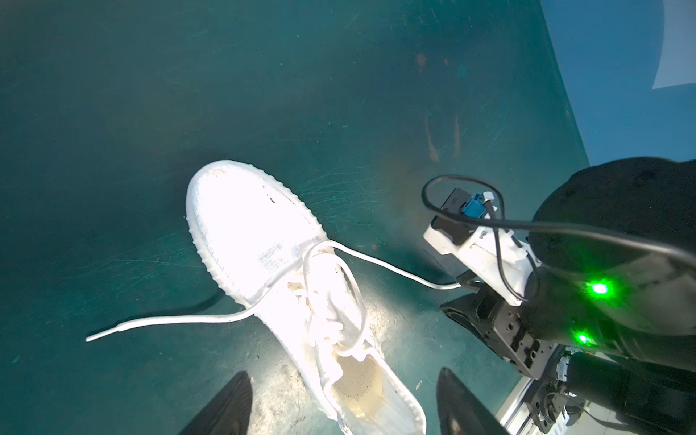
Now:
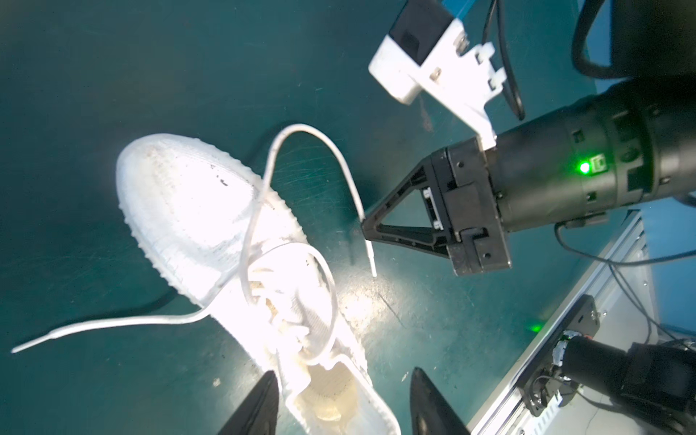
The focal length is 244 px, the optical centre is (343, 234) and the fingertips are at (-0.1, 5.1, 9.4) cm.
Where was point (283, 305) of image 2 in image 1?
[319, 304]
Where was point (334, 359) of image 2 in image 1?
[365, 351]
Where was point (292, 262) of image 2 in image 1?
[325, 269]
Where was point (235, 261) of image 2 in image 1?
[278, 266]
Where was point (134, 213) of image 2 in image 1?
[201, 224]
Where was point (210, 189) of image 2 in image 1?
[261, 205]
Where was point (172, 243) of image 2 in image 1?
[228, 250]
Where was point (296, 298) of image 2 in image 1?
[329, 300]
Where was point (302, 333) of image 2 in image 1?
[337, 328]
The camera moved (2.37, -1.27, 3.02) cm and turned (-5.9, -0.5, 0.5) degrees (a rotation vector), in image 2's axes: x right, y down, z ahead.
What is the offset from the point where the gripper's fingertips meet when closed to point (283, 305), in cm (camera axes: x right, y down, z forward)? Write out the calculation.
In image 1: (319, 304)
Lens distortion: small
Without the rotation = (319, 304) rotated by (5.9, 0.5, -0.5) degrees = (322, 278)
Disparity in x = 322 - 283 = 39 px
Pixels from centre = 322 - 343 = -21 px
Depth = (focal length · move right - pixels from centre · move ahead) / disparity = (244 · 2.37 - (-21) · 3.02) / 39 = (578.28 - (-63.42)) / 39 = 641.7 / 39 = 16.5 cm
Right of the camera ≈ -4.1 cm
Down from the camera ≈ 4.4 cm
From the fingertips = (right, down, depth) - fingertips = (-4.1, 4.4, 16.5) - (-0.1, 5.1, 9.4) = (-4.0, -0.7, 7.1) cm
Is that point where the fingertips would close? no
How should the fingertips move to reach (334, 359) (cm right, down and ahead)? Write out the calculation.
In image 1: (365, 351)
Lens distortion: small
Without the rotation = (365, 351) rotated by (5.9, 0.5, -0.5) degrees = (367, 321)
Disparity in y = 321 - 359 = -38 px
Pixels from centre = 321 - 234 = 87 px
Depth = (focal length · move down - pixels from centre · move ahead) / disparity = (244 · (-1.27) - 87 · 3.02) / (-38) = (-309.88 - 262.74) / (-38) = -572.62 / (-38) = 15.1 cm
Right of the camera ≈ -0.6 cm
Down from the camera ≈ 7.2 cm
From the fingertips = (right, down, depth) - fingertips = (-0.6, 7.2, 15.1) - (-0.1, 5.1, 9.4) = (-0.5, 2.1, 5.7) cm
Is that point where the fingertips would close? no
